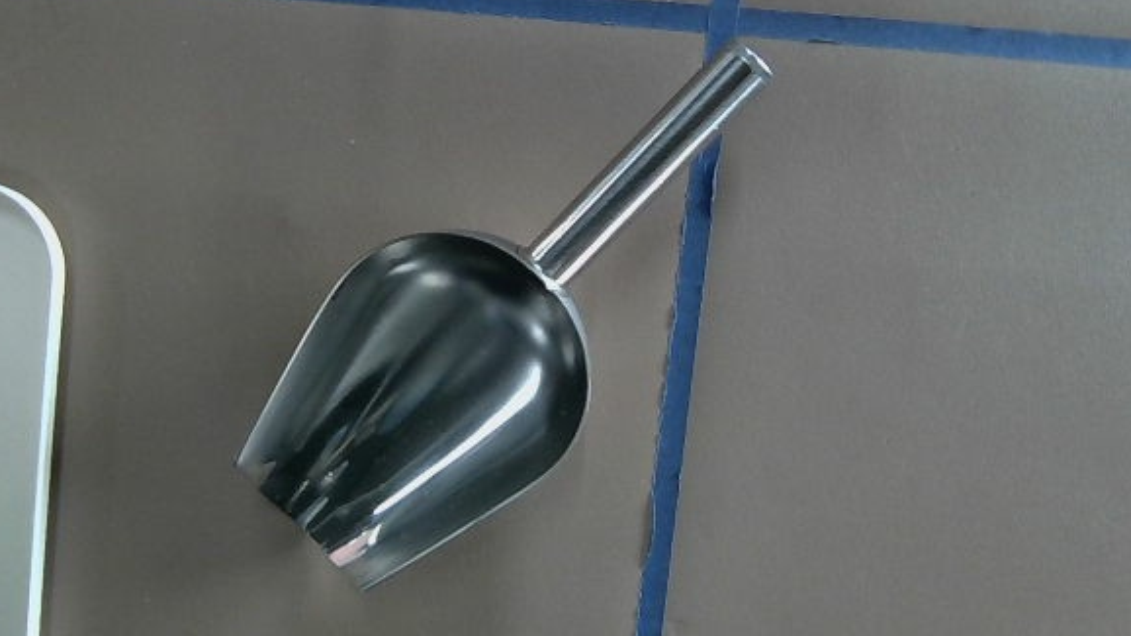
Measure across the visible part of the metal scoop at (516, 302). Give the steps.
Physical size ~ 23.5 cm
Edge pixels: (298, 521), (760, 59)
Apparent size = sqrt((760 - 298)**2 + (521 - 59)**2) = 653 px
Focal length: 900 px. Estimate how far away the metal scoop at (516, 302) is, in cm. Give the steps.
Depth = focal length * physical size / apparent size = 900 * 23.5 / 653 = 32.4 cm
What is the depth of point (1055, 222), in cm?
32.4
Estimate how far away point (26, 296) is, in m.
0.360
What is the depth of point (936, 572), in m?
0.338
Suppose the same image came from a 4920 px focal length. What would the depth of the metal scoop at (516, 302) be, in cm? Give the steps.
Depth = focal length * physical size / apparent size = 4920 * 23.5 / 653 = 177.1 cm
